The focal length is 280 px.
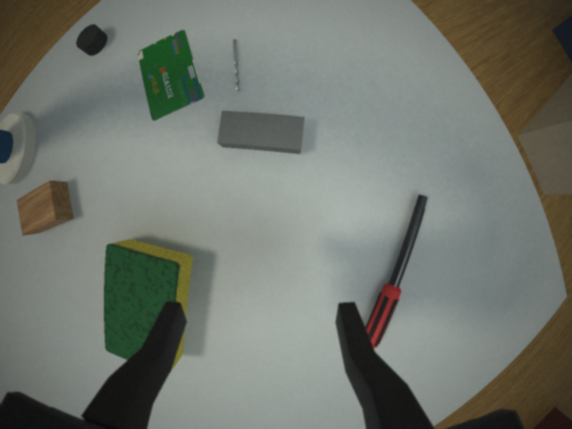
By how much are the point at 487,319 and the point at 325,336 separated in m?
0.18

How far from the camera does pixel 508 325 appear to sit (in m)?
0.23

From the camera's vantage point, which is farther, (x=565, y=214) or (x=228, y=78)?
(x=565, y=214)

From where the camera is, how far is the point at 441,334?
23.2 cm

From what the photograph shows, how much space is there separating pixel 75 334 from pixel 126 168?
0.20 m

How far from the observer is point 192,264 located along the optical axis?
231 mm

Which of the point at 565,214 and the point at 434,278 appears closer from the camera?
the point at 434,278

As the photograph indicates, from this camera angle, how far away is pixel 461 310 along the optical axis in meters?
0.23

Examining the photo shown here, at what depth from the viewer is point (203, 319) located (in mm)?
233

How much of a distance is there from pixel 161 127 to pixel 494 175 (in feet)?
1.07

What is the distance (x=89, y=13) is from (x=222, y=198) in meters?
0.30

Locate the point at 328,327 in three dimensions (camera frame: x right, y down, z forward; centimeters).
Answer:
(3.8, 10.1, 23.2)

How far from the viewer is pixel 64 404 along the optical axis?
24.3 cm

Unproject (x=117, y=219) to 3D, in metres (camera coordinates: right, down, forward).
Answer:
(-0.159, 0.005, 0.230)

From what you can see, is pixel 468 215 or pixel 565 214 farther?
pixel 565 214

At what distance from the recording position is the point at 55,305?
236mm

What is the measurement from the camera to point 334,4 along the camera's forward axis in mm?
219
